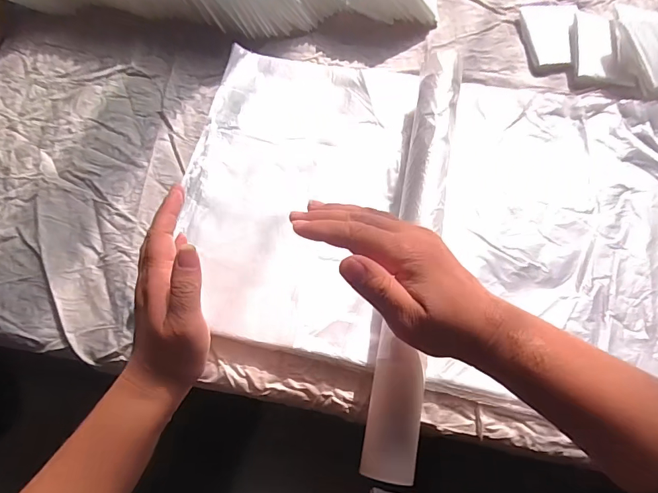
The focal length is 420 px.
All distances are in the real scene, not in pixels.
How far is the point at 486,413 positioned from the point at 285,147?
1.018 feet

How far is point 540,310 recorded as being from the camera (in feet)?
1.188

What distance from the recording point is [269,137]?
437 millimetres

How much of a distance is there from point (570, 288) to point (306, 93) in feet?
1.065

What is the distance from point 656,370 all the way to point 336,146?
0.343 m

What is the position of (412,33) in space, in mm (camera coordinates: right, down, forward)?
(97, -248, 504)

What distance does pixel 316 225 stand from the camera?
25.6cm

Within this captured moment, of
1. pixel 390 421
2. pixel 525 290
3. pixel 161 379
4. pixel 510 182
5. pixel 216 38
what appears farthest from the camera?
pixel 216 38

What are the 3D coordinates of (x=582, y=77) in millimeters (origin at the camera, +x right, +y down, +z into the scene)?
(270, -179, 458)

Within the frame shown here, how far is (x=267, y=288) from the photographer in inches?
14.71

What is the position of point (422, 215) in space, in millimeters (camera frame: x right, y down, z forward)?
(81, -26, 363)

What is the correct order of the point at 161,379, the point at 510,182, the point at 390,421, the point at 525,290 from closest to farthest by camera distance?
the point at 161,379 < the point at 390,421 < the point at 525,290 < the point at 510,182

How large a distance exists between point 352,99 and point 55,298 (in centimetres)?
35.3

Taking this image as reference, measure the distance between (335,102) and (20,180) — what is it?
0.337 m

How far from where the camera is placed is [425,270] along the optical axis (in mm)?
236

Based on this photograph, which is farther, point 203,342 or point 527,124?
point 527,124

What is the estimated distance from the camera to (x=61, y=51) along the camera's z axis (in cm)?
49.8

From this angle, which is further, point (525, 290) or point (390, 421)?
point (525, 290)

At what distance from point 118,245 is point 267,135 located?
0.601 ft

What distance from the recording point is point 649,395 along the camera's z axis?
221mm

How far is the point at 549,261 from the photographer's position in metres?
0.382

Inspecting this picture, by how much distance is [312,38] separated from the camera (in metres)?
0.500

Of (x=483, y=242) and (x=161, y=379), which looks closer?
(x=161, y=379)
